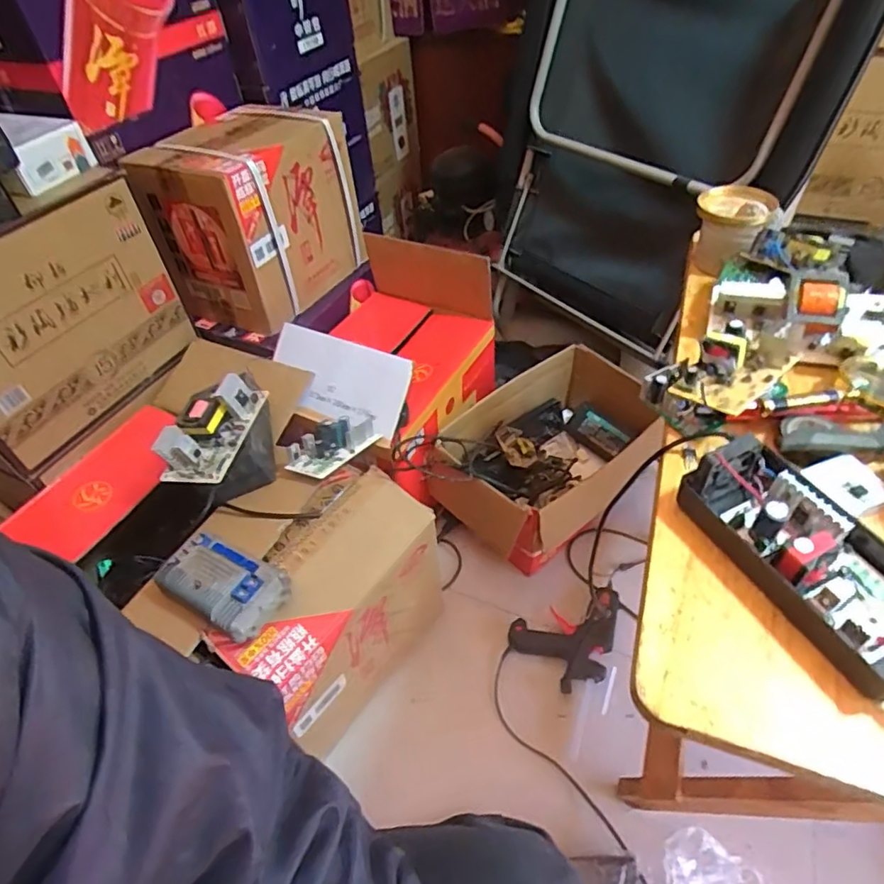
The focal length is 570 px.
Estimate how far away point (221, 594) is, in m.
0.661
